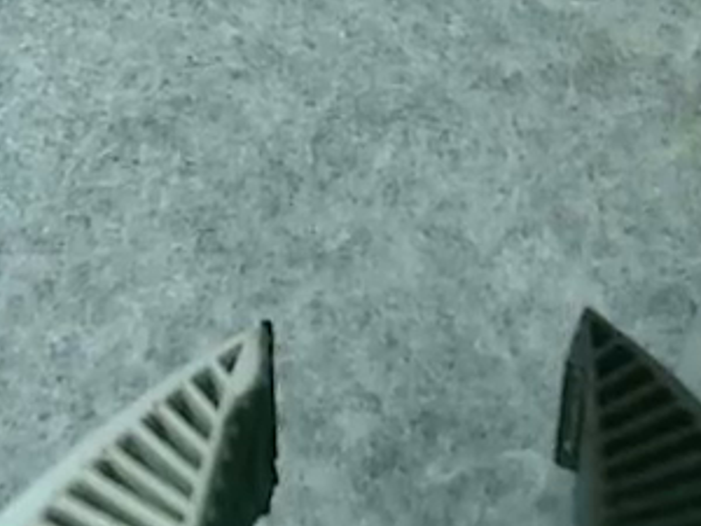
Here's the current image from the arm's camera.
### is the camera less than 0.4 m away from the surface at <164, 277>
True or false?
true

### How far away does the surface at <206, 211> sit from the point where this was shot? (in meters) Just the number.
0.19

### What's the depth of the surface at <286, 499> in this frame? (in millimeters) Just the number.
174

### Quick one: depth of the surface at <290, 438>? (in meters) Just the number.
0.18

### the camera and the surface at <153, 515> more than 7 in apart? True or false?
false

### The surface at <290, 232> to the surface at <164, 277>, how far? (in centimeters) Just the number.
2

